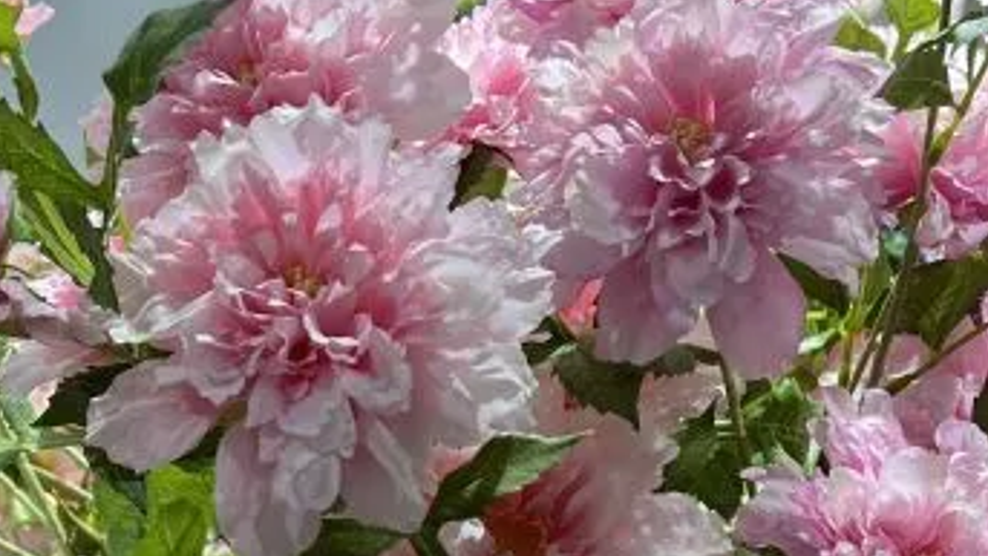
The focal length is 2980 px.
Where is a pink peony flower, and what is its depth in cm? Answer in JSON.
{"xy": [324, 326], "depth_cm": 85.0}
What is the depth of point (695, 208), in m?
0.881
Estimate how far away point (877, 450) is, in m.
0.905
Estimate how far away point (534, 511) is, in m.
0.913
